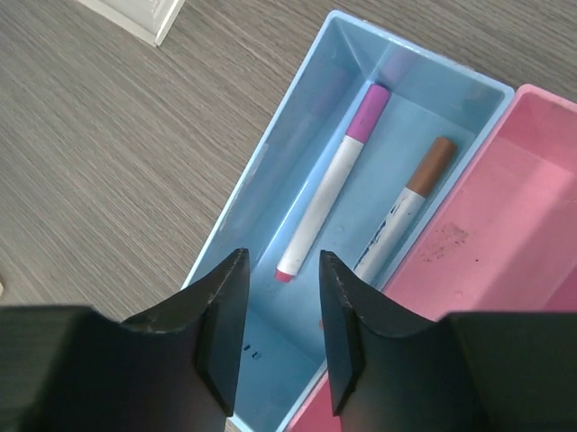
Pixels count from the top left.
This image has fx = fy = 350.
Prompt: Please report the distance between the fingertips and the pink bin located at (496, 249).
Response: 4.5 in

